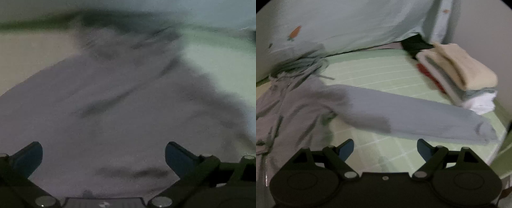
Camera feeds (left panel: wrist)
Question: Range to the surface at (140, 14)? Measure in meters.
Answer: 0.452 m

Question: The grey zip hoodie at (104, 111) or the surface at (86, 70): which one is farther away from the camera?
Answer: the surface at (86, 70)

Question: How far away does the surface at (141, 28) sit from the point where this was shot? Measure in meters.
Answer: 0.484 m

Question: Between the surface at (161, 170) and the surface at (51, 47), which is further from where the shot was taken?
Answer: the surface at (51, 47)

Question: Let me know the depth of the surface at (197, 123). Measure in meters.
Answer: 0.330 m

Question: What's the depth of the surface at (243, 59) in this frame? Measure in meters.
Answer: 0.537 m

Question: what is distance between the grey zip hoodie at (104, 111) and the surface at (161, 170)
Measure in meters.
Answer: 0.126 m

